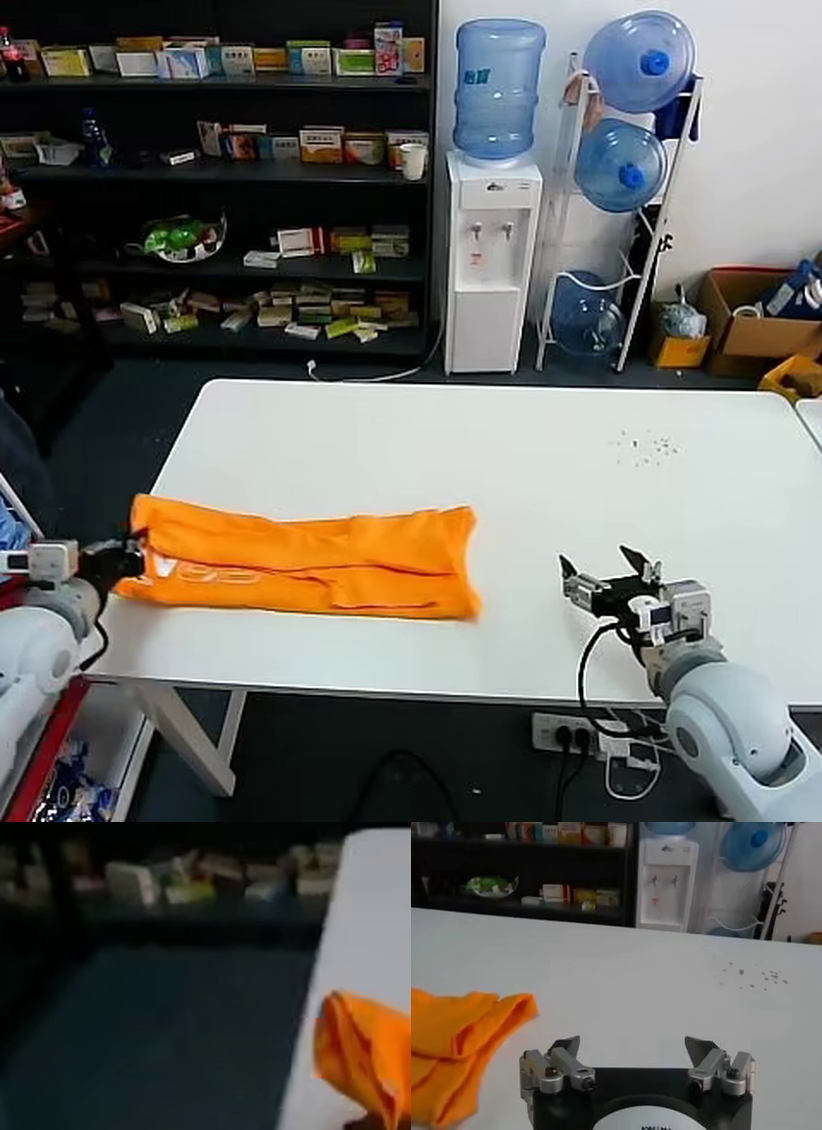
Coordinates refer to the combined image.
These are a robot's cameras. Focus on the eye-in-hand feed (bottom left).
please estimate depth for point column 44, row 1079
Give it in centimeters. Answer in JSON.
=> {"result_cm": 160}
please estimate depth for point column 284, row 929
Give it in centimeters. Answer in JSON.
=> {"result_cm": 195}
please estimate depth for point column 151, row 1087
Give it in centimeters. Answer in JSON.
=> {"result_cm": 150}
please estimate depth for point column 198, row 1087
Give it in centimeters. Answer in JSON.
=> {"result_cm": 147}
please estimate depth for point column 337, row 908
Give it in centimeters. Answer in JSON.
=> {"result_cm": 48}
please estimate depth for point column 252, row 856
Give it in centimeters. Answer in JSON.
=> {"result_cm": 202}
